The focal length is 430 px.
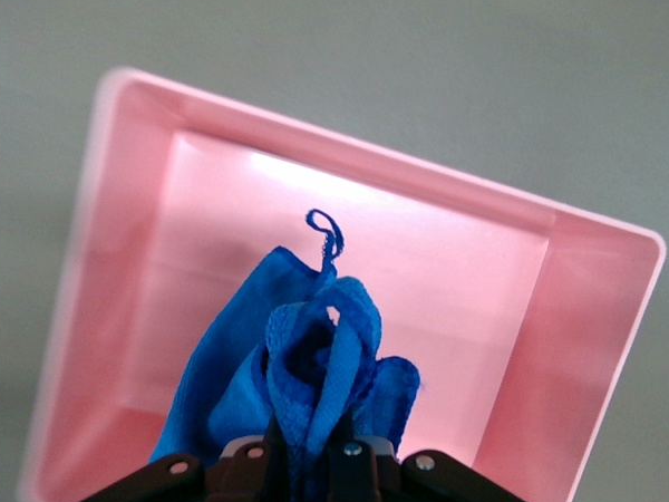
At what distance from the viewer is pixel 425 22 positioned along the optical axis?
1.021 feet

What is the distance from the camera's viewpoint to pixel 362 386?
0.14 meters

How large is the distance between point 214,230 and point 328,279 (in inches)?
5.99

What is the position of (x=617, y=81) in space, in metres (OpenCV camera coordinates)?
(0.220, -0.132, 0.331)

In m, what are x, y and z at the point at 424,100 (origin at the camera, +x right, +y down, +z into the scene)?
(0.066, -0.111, 0.319)

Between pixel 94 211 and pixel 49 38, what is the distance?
0.15 meters

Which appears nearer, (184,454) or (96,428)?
(184,454)

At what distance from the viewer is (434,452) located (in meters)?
0.11

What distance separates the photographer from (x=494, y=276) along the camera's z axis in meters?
0.34

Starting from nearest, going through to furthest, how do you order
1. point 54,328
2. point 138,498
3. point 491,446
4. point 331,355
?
point 138,498, point 331,355, point 54,328, point 491,446

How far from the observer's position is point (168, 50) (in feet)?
0.98

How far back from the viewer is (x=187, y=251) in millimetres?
317

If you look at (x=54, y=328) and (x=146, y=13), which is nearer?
(x=146, y=13)

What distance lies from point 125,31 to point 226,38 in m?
0.07

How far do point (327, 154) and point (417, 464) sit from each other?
0.710 feet

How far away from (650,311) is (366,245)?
0.844 feet

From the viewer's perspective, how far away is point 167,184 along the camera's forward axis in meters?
0.31

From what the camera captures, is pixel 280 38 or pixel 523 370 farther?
pixel 523 370

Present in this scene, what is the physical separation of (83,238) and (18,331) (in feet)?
0.49

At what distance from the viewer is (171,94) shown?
22.4 centimetres

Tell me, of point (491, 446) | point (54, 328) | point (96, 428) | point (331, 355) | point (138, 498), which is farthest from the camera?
point (491, 446)

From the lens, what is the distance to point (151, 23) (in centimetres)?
29.4

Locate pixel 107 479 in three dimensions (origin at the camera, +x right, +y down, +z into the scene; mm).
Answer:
(-141, 142, 266)
